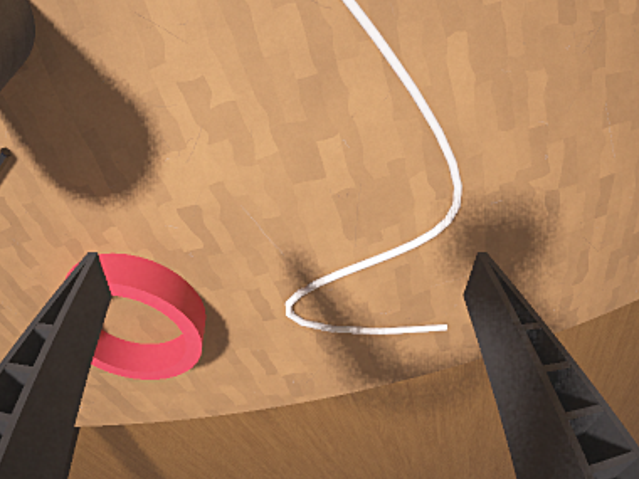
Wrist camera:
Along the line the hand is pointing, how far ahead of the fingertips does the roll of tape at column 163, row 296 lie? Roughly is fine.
8 centimetres
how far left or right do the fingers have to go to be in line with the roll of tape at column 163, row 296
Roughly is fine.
7 centimetres to the left
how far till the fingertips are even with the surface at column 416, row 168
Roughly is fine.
10 centimetres
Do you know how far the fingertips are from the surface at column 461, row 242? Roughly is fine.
16 centimetres
